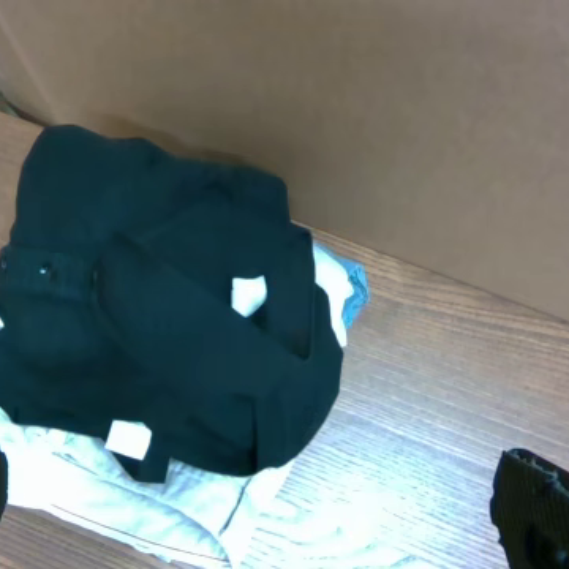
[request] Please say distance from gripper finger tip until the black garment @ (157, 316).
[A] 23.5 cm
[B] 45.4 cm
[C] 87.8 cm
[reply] [A]
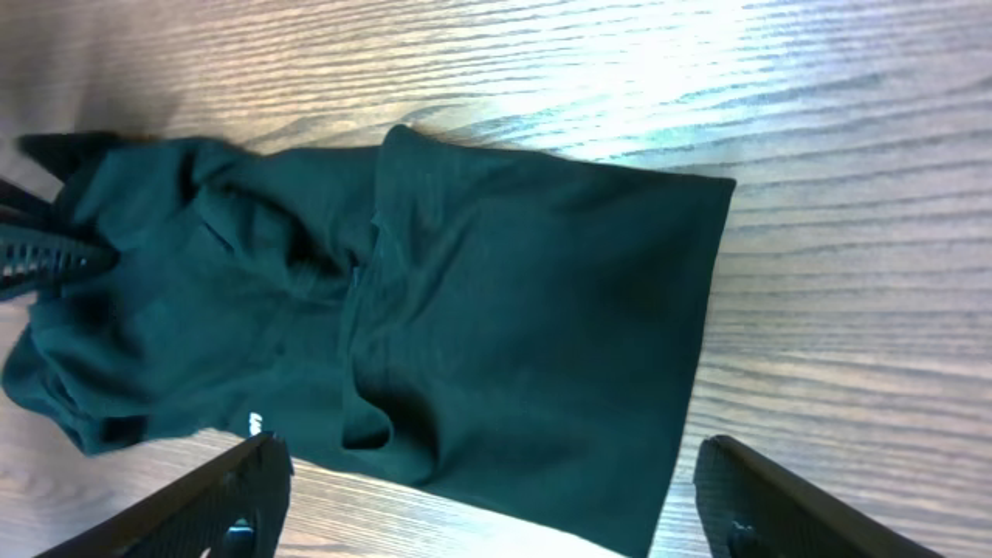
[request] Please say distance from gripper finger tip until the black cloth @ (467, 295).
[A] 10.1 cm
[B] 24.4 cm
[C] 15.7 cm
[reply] [C]
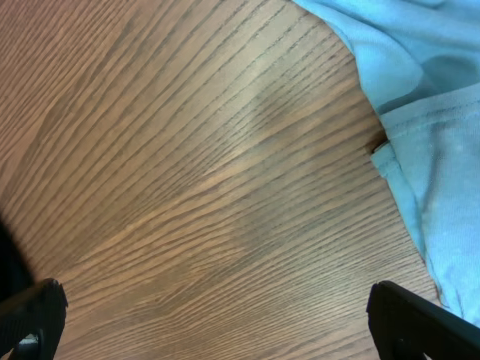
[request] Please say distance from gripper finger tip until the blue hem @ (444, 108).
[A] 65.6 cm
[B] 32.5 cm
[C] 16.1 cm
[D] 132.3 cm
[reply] [C]
